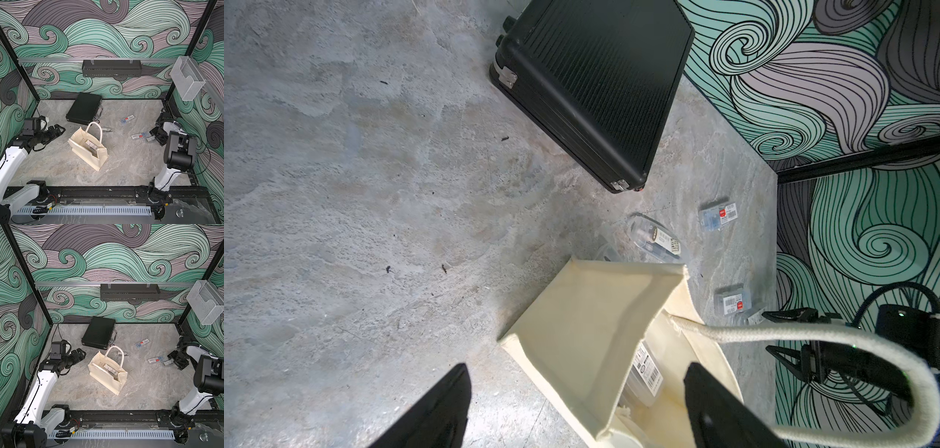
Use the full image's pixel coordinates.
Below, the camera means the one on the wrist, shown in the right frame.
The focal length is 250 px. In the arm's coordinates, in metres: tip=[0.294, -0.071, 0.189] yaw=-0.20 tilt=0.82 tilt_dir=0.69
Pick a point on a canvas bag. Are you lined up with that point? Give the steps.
Canvas bag: at (583, 318)
Spot straight below the gripper: (472, 306)
Gap right in the image ~ 0.072 m
Gap up in the image ~ -0.004 m
Image right, in the arm's axes = (cos(yaw), sin(yaw)) = (cos(-0.20), sin(-0.20)) = (0.980, -0.199)
Image up, in the arm's axes = (-sin(yaw), cos(yaw)) = (0.199, 0.980)
Move = gap right * image right + gap up * image up = 0.072 * (0.980, -0.199) + (-0.004) * (0.199, 0.980) = (0.070, -0.018) m
New position = tip + move = (0.294, -0.071) + (0.070, -0.018) = (0.364, -0.089) m
Length of the move = sqrt(0.070**2 + (-0.018)**2) = 0.072 m
Lined up (within 0.02 m)? 0.072 >= 0.02, so no
